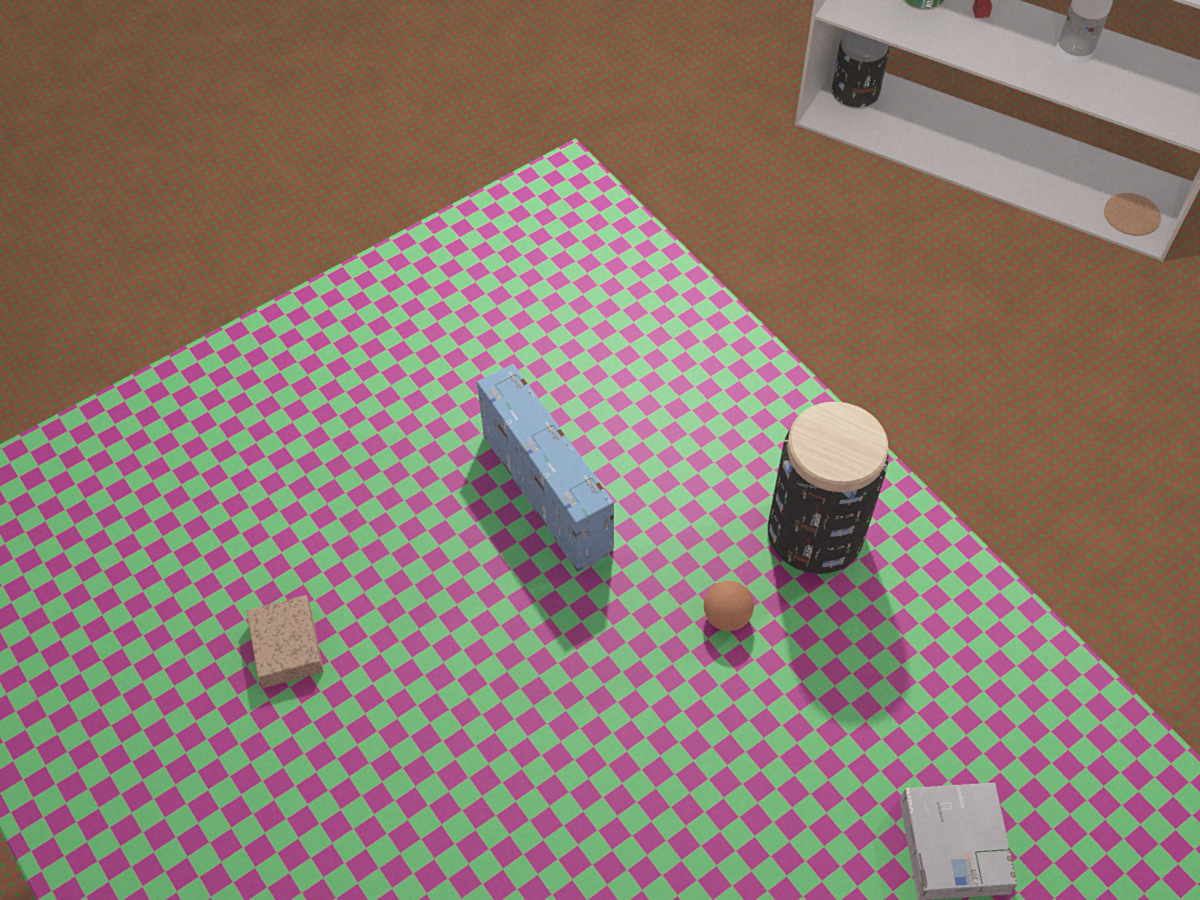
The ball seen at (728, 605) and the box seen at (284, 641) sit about 37 cm from each other.
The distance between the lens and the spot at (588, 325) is 139 cm.
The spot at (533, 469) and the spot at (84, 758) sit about 44 cm from each other.
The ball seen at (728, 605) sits 118 cm from the camera.
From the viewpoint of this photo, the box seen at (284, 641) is 118 cm away.
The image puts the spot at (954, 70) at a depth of 258 cm.
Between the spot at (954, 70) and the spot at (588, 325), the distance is 148 cm.
